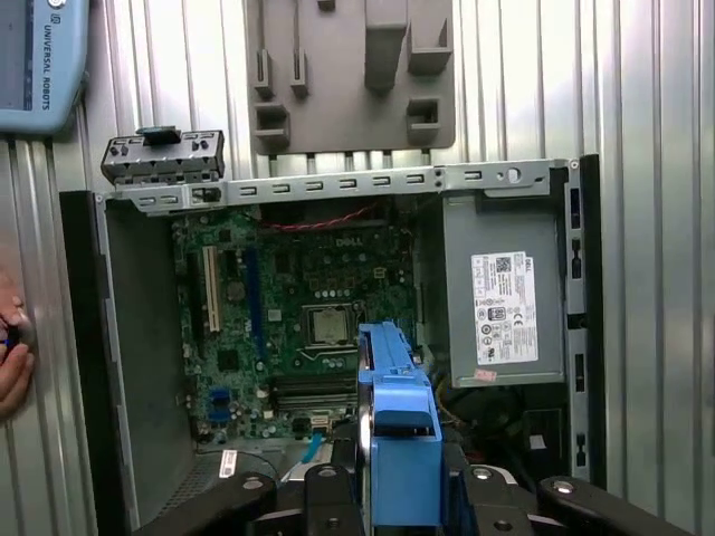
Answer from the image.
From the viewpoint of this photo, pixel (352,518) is 0.09 m away.
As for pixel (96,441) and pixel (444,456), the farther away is pixel (96,441).
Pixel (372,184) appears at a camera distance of 0.29 m.
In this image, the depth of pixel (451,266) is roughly 0.31 m.
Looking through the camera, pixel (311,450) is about 0.43 m away.
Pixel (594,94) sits 0.45 m from the camera.
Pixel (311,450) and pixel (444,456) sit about 0.33 m from each other.
